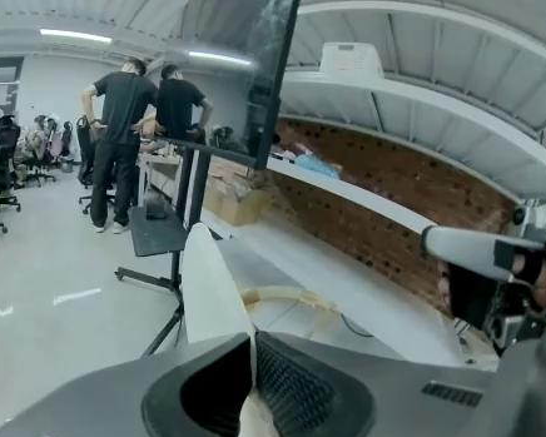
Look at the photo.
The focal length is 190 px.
Q: From the camera's point of view, how much farther is pixel (154, 269) than pixel (177, 309)? Use cm. Round it.
A: 40cm
Q: What distance is pixel (327, 288) from the camera at? Use cm. Round it.
A: 77cm
Q: Pixel (312, 189) vs pixel (249, 232): how much deeper into the scene is the first? Use cm. Round it.
A: 41cm
